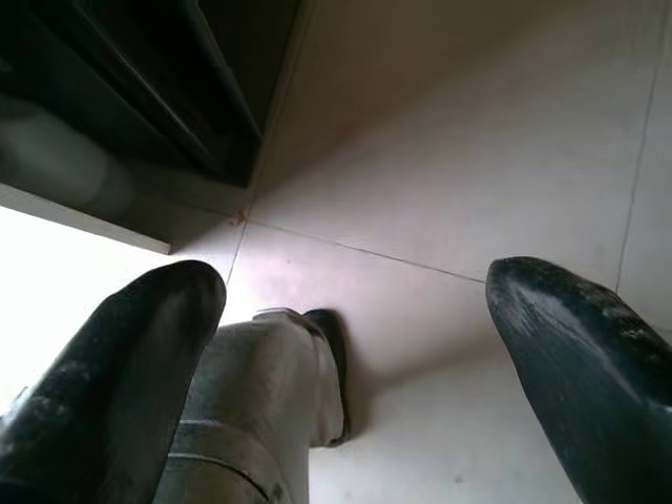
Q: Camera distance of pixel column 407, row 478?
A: Maybe 59.2 cm.
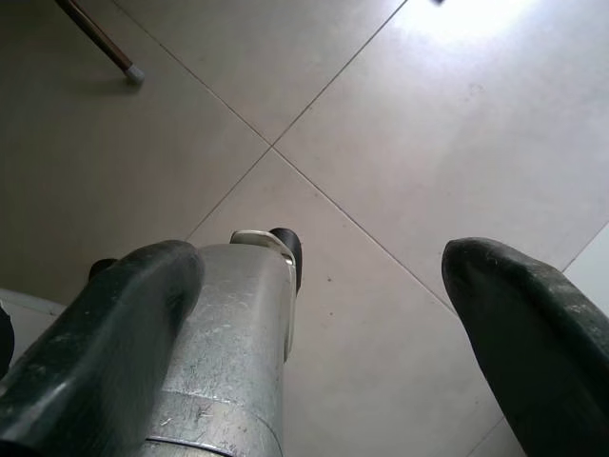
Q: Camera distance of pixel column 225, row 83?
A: Maybe 63.6 cm.
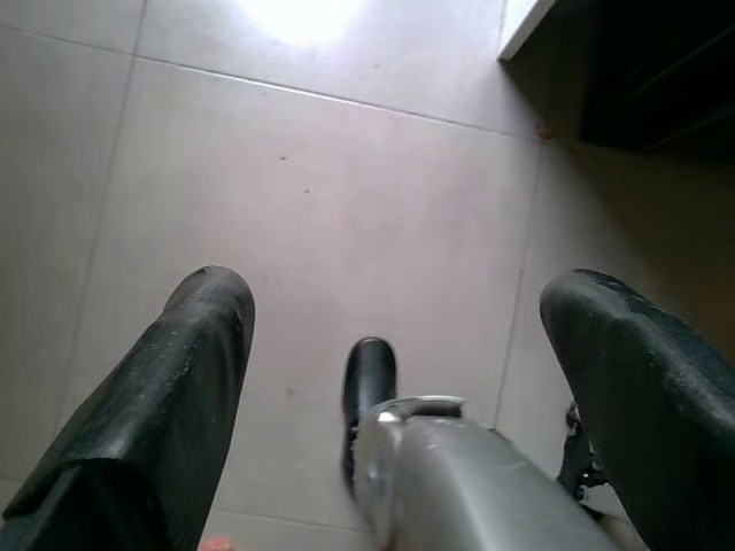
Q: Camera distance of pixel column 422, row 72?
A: Maybe 64.8 cm.
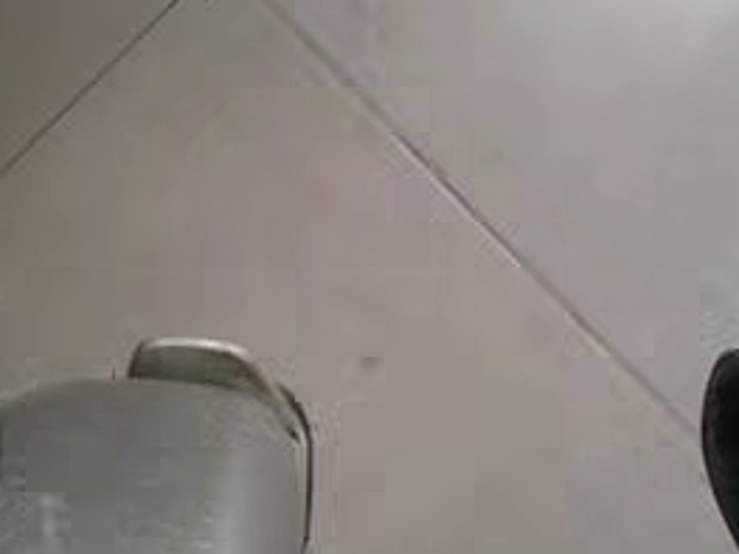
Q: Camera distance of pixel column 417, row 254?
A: Maybe 62.7 cm.
